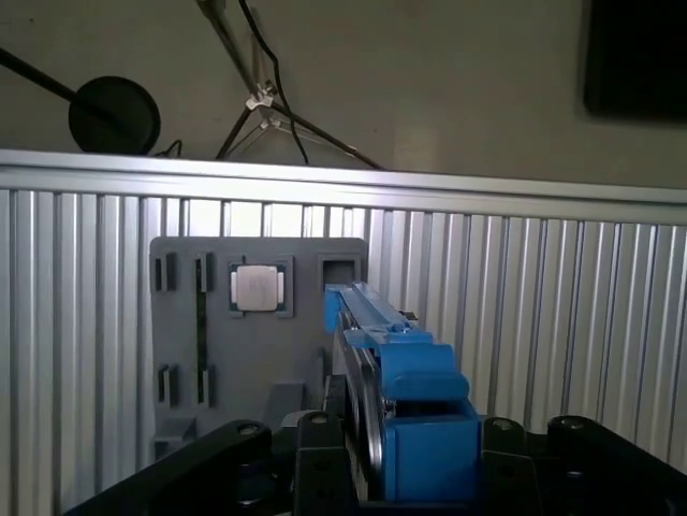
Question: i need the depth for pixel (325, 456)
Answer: Approx. 8.4 cm

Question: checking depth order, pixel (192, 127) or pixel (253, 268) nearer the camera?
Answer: Pixel (253, 268)

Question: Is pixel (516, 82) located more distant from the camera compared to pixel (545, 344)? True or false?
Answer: True

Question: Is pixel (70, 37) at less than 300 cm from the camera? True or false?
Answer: True

